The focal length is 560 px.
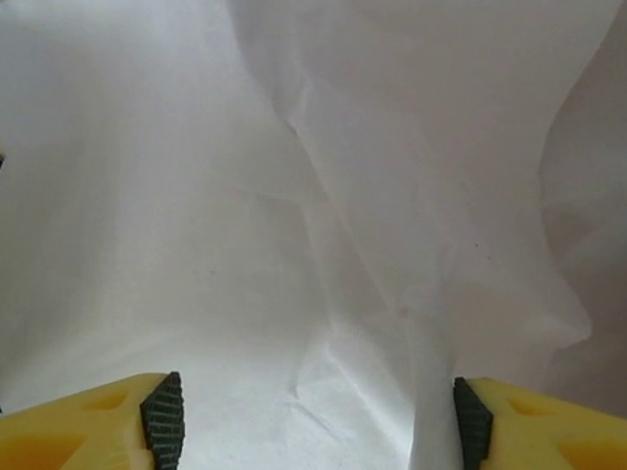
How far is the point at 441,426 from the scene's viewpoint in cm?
9.5

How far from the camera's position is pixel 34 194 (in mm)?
126

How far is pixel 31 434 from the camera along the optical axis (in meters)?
0.072

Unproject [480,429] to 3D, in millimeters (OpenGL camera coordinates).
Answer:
(25, -29, -84)

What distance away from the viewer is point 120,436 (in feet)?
0.237

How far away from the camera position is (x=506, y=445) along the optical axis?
75mm

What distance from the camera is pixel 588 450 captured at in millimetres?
72

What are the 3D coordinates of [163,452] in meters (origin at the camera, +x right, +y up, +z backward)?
(-0.024, -0.035, -0.090)

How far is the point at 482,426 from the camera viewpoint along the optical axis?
83 mm

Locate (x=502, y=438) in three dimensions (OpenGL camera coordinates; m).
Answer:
(0.025, -0.027, -0.076)

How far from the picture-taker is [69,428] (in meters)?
0.073

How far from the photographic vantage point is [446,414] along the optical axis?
95 mm
